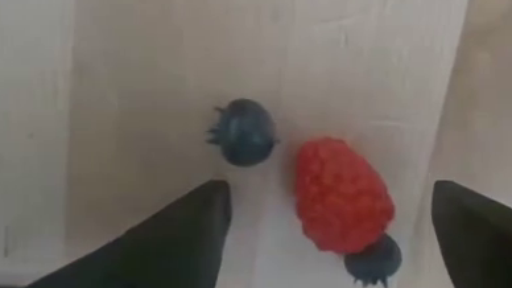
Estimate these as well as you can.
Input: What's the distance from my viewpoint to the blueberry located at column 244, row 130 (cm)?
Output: 9.4 cm.
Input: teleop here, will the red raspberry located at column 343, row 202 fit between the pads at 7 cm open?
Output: Yes.
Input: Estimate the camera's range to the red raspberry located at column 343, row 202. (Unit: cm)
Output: 9.8 cm.
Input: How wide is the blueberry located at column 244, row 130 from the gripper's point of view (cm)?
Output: 1.6 cm.
